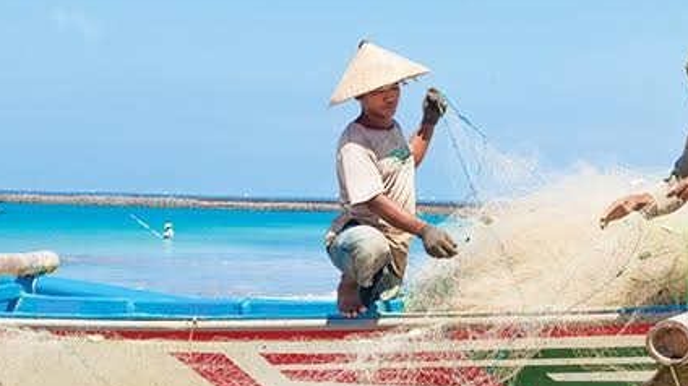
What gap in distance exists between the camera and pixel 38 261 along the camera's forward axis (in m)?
9.43

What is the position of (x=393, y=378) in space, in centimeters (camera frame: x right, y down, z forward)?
(23, 88, 598)

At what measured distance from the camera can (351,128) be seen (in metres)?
5.91

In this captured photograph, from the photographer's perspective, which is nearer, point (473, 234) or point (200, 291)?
point (473, 234)

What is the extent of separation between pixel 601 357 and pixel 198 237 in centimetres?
5186

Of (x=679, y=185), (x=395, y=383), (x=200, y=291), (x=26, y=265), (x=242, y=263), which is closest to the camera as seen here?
(x=679, y=185)

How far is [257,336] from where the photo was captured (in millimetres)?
6135

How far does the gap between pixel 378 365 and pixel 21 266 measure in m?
4.19

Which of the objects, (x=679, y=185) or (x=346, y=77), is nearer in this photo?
(x=679, y=185)

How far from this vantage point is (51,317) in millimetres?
6566

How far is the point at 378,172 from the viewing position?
19.1 feet

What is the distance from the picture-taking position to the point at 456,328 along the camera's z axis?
5.82 metres

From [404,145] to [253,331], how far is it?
1163mm

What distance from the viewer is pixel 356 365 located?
6007 mm

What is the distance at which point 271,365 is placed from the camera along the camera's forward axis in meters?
6.15

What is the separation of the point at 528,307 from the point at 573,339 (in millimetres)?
245

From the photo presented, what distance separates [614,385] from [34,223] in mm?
69589

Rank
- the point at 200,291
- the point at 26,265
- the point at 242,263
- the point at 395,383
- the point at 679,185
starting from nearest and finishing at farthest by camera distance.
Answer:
1. the point at 679,185
2. the point at 395,383
3. the point at 26,265
4. the point at 200,291
5. the point at 242,263

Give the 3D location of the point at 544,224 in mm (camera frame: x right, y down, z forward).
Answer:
(951, 151, 6035)

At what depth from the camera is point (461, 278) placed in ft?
20.1

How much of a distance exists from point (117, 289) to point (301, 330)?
3.97 meters

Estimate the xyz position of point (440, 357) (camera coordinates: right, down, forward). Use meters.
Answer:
(0.45, 0.76, 5.87)

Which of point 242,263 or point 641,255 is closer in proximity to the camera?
point 641,255
